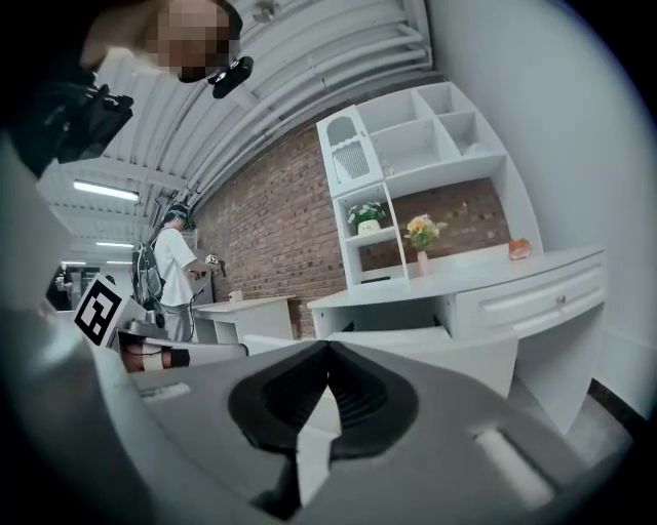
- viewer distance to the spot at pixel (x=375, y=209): 77 centimetres
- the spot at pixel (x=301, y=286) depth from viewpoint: 128 centimetres
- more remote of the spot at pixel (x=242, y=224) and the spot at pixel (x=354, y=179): the spot at pixel (x=242, y=224)
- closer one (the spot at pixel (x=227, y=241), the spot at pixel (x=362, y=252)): the spot at pixel (x=362, y=252)
